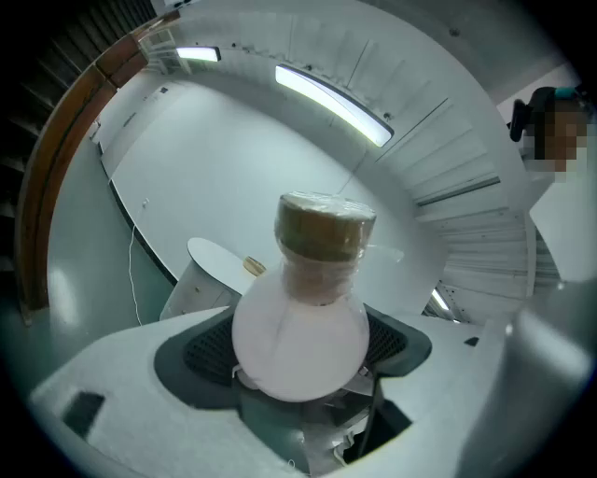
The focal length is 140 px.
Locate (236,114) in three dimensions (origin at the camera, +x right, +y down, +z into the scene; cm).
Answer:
(-79.8, -158.1, 136.6)

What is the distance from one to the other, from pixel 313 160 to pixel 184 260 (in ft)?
5.776

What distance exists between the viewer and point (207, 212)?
1278 mm

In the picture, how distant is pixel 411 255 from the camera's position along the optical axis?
1.518 m

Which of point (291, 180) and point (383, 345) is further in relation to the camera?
point (291, 180)

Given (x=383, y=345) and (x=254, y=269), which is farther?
(x=254, y=269)

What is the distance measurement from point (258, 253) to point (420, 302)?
2.229 metres

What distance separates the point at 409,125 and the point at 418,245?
1.420m

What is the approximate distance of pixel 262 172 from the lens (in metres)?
1.361

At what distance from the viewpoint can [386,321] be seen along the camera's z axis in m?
0.060

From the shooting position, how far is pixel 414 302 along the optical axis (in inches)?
59.13

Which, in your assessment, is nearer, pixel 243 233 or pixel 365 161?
pixel 243 233

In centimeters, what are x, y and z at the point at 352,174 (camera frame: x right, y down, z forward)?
(60.1, -72.4, 145.9)

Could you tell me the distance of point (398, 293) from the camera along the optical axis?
1.483 metres

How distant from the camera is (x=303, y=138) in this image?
1.433m

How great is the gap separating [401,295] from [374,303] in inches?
17.04

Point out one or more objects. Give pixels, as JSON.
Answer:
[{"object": "tan cork-like cap", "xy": [324, 223]}]

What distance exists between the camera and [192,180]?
4.183ft
